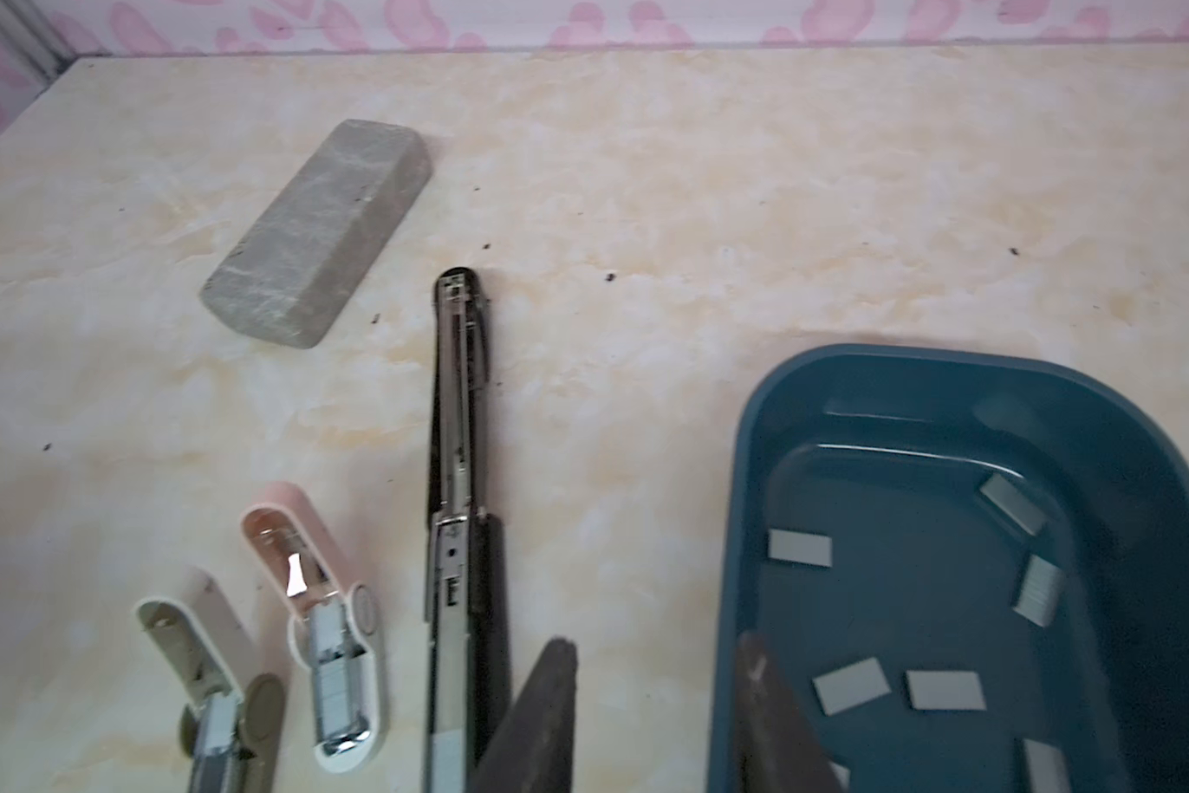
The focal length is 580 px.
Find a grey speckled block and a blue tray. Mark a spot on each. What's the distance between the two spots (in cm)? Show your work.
Grey speckled block: pixel (281, 286), depth ≈ 33.8 cm
Blue tray: pixel (875, 431), depth ≈ 28.0 cm
Difference across the image ≈ 33.0 cm
Depth difference = 33.8 - 28.0 = 5.8 cm
Straight-line distance = √(difference across the image² + depth difference²) = √(33.0² + 5.8²) = 33.5 cm
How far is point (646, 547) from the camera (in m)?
0.275
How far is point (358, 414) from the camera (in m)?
0.329
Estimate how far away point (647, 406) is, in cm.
31.5
